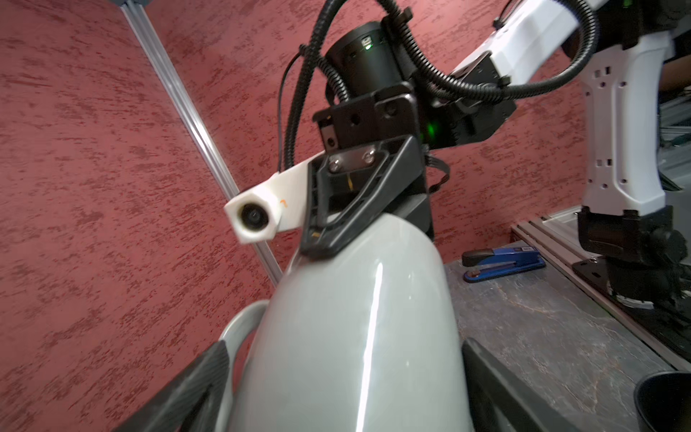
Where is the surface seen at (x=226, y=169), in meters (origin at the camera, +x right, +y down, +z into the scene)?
(-0.366, -0.132, 0.763)

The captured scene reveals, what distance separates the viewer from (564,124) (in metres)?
0.580

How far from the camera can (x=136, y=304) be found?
1.462 ft

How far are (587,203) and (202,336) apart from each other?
0.738 metres

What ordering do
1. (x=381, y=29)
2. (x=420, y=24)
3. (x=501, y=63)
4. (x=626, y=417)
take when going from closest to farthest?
(x=381, y=29) → (x=501, y=63) → (x=626, y=417) → (x=420, y=24)

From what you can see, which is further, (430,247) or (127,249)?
(127,249)

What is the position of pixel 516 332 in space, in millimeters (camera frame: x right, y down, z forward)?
(292, 187, 408)

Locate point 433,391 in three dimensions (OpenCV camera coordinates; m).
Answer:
(0.024, 0.044, 0.064)

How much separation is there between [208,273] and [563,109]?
93.7 cm

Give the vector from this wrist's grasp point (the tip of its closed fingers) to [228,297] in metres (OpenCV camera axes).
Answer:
(-0.303, 0.155, 0.546)

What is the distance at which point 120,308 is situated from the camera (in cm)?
42.1

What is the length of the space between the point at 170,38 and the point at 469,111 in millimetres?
855

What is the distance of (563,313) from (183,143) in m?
0.929

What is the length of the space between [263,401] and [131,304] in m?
0.534

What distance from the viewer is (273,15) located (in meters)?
0.622

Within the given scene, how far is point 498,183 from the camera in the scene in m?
0.643

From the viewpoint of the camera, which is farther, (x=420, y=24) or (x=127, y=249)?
(x=420, y=24)

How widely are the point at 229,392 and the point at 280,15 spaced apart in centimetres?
76.3

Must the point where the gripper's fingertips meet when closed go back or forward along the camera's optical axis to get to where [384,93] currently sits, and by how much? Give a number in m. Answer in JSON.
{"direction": "forward", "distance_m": 0.040}

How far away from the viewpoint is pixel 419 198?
13.2 centimetres

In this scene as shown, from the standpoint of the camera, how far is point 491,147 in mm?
621

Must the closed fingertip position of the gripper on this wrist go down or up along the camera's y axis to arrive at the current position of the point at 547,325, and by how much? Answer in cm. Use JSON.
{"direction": "down", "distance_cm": 11.9}

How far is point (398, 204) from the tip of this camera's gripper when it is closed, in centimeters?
6.9

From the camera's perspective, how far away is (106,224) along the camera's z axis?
0.444 m

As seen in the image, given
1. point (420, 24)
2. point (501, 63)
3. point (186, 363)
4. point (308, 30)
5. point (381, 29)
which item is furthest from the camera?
point (308, 30)

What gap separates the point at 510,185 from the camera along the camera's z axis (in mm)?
640
